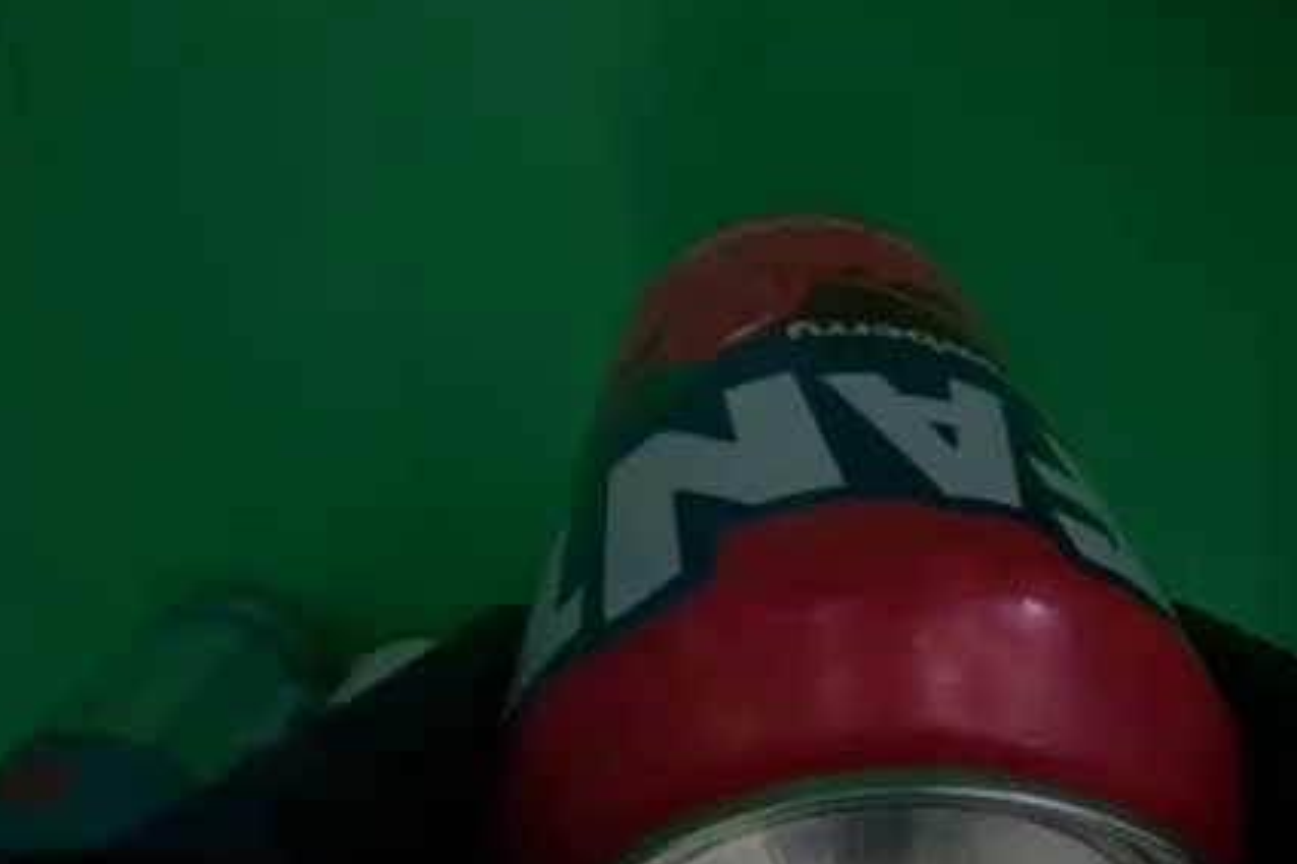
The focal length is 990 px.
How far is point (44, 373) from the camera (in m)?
0.245
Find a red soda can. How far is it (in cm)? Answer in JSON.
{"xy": [856, 639], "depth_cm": 7.0}
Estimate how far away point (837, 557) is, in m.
0.074
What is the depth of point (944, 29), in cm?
22.5
